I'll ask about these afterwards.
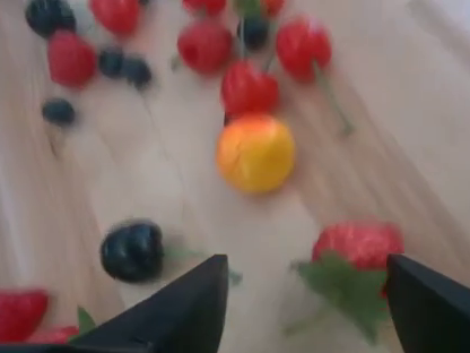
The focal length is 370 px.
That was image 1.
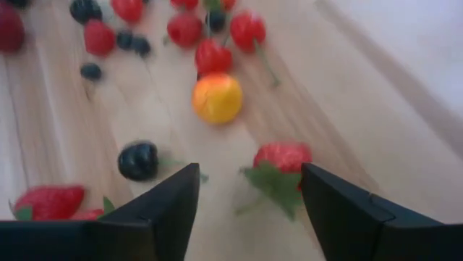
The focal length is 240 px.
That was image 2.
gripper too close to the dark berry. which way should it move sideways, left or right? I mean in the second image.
right
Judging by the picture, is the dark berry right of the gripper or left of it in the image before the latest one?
left
